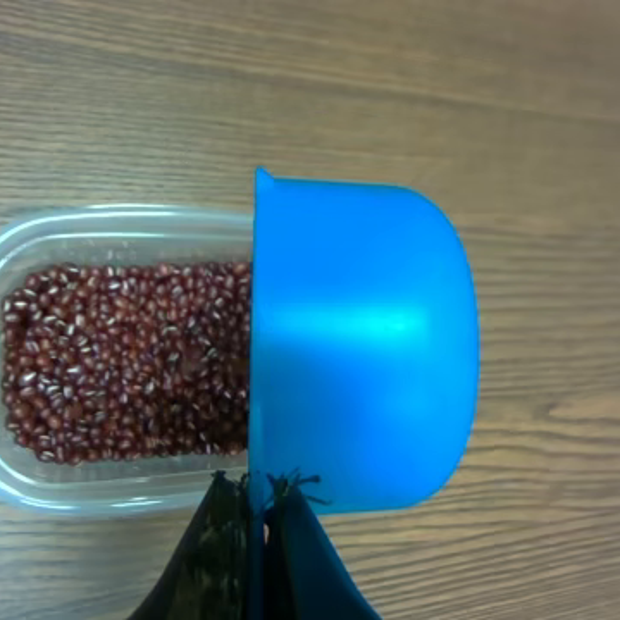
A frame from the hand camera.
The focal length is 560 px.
<question>Let's figure out how wide the small blue scoop at (364, 302) is.</question>
<answer>1.8 in</answer>
<question>What's the overall length of the small blue scoop at (364, 302)?</question>
<answer>2.8 in</answer>
<question>Need depth of the small blue scoop at (364, 302) from the camera.</question>
<answer>4.2 in</answer>
